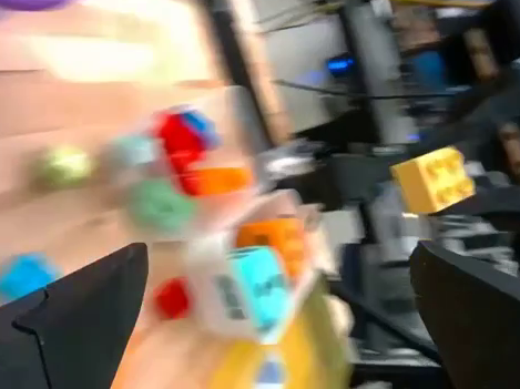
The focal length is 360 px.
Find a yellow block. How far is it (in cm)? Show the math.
Location: (432, 178)
Endpoints: (423, 155), (444, 207)
Size in pixels = sqrt((444 - 423)^2 + (207 - 155)^2) = 56 px
Real size: about 3.0 cm
Depth = focal length * real size / size in pixels = 360 * 3.0 / 56 = 19.3 cm
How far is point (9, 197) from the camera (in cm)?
28.1
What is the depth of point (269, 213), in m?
0.511
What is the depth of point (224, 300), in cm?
38.7
